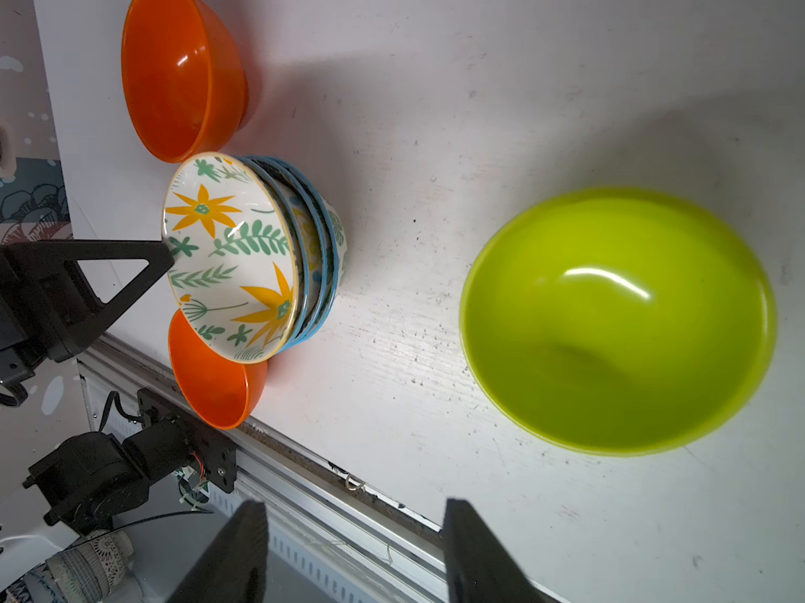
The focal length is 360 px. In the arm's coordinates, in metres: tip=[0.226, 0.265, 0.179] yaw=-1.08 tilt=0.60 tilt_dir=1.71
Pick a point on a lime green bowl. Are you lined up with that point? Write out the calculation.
Lime green bowl: at (620, 320)
Where the gripper would land if lowered vertically: (471, 371)
Error right in the picture ~ 0.060 m
Error up in the picture ~ 0.023 m
Picture right, in the arm's axes = (cos(yaw), sin(yaw)) = (cos(-1.08), sin(-1.08)) = (0.471, -0.882)
Picture up, in the arm's axes = (-sin(yaw), cos(yaw)) = (0.882, 0.471)
Move = error right * picture right + error up * picture up = 0.060 * (0.471, -0.882) + 0.023 * (0.882, 0.471) = (0.049, -0.042) m
New position = tip + move = (0.226, 0.265) + (0.049, -0.042) = (0.275, 0.223) m
Distance to move = sqrt(0.049**2 + (-0.042)**2) = 0.065 m
Lined up (within 0.02 m)? 0.065 >= 0.02, so no
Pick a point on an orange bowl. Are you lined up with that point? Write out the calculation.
Orange bowl: at (183, 78)
Where the gripper would land if lowered vertically: (471, 371)
Error right in the picture ~ -0.261 m
Error up in the picture ~ 0.172 m
Picture right, in the arm's axes = (cos(yaw), sin(yaw)) = (cos(-1.08), sin(-1.08)) = (0.471, -0.882)
Picture up, in the arm's axes = (-sin(yaw), cos(yaw)) = (0.882, 0.471)
Move = error right * picture right + error up * picture up = -0.261 * (0.471, -0.882) + 0.172 * (0.882, 0.471) = (0.029, 0.311) m
New position = tip + move = (0.226, 0.265) + (0.029, 0.311) = (0.255, 0.576) m
Distance to move = sqrt(0.029**2 + 0.311**2) = 0.312 m
Lined up (within 0.02 m)? 0.312 >= 0.02, so no
